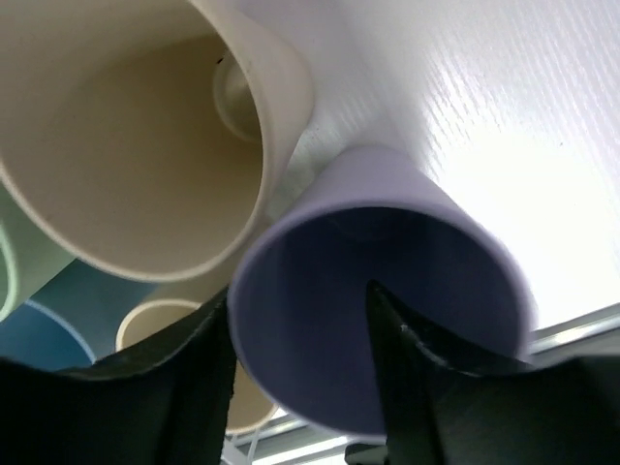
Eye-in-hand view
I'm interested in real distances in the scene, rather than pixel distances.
pixel x=393, y=289 / pixel x=360, y=199 distance: 0.109m
farther target (pixel x=98, y=105, pixel x=327, y=95): pixel x=327, y=95
pixel x=313, y=391 / pixel x=335, y=141 distance: 0.135m
pixel x=360, y=199 camera range: 0.097m
depth order pixel x=171, y=29 vs pixel x=393, y=289 - farther: pixel x=393, y=289
closest to lens, pixel x=335, y=141 or pixel x=313, y=391: pixel x=313, y=391
